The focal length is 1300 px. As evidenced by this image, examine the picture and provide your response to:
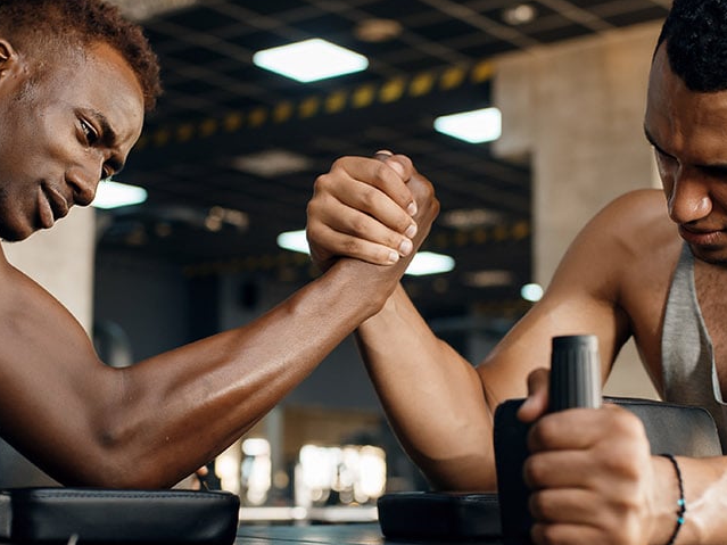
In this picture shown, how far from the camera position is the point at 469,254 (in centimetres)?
1504

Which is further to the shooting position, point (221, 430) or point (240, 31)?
point (240, 31)

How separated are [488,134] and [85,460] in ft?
30.0

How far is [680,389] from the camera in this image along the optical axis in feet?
5.11

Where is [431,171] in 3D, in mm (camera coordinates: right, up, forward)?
(578, 858, 11181)

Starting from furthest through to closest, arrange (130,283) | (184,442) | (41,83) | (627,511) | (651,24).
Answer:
(130,283) → (651,24) → (41,83) → (184,442) → (627,511)

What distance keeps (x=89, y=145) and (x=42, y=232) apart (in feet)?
10.7

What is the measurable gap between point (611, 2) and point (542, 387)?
22.8 feet

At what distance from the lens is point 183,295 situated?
1634 cm

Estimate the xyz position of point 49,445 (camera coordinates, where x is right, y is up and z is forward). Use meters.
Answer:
(-0.26, -0.15, 1.08)

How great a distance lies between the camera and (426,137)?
1013 centimetres

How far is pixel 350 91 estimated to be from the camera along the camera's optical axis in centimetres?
910

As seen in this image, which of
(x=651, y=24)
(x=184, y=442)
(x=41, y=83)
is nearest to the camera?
(x=184, y=442)

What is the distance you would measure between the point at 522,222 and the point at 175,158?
14.8 ft

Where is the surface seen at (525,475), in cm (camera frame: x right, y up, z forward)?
(10, -13, 84)

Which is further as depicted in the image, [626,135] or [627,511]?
[626,135]

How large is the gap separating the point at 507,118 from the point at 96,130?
7.02 metres

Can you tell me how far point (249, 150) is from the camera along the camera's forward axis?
10.1m

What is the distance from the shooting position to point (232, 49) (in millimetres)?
8286

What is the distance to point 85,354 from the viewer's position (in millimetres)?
1120

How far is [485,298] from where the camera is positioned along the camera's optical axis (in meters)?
18.6

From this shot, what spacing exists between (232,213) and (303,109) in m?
3.78

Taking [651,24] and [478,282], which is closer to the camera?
[651,24]
